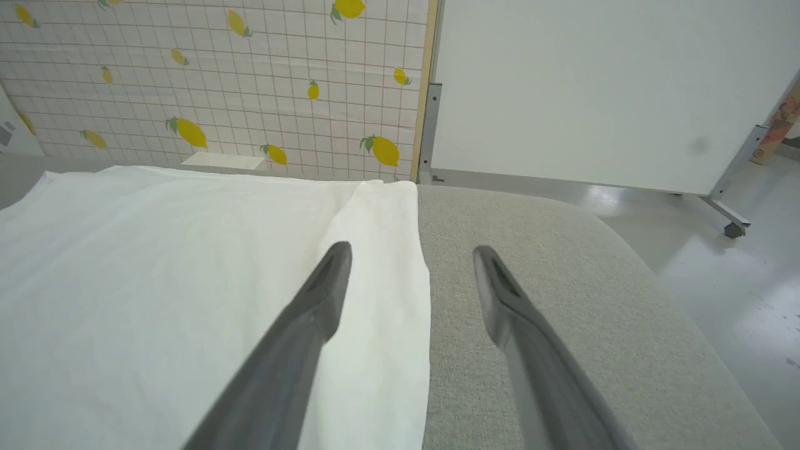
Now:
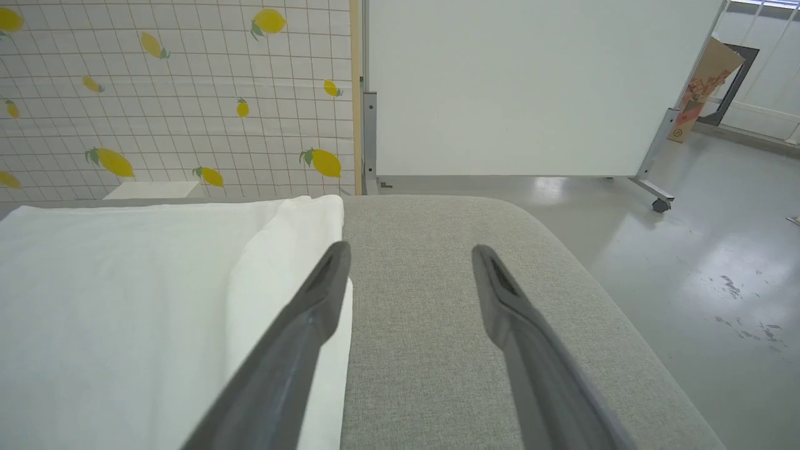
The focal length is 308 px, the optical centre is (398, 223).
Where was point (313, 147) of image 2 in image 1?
[374, 134]
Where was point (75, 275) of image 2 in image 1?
[172, 232]
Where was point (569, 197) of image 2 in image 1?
[629, 210]
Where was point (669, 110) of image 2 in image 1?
[756, 127]
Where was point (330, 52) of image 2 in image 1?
[403, 40]
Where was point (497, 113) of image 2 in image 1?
[565, 114]
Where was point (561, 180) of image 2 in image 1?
[621, 191]
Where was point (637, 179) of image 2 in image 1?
[710, 199]
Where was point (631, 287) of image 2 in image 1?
[694, 314]
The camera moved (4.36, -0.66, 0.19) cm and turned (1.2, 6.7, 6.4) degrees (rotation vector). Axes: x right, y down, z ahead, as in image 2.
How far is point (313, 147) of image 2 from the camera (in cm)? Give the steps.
Match in image 1: (374, 134)
Lens distortion: small
Corrected for the turn = (374, 134) rotated by (-1.2, -6.7, -6.4) degrees = (328, 145)
Shift in x = 328 − 313 = 15 px
Pixels from centre = 328 − 398 = -70 px
Depth = (focal length × move right − pixels from centre × move ahead) ÷ shift = (308 × 4.36 − (-70) × 0.19) ÷ 15 = (1342.88 − (-13.3)) ÷ 15 = 1356.18 ÷ 15 = 90.4 cm
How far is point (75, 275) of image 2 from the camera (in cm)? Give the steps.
Match in image 1: (172, 232)
Lens distortion: too large to triangulate
Depth by eye ≈ 27.6 cm
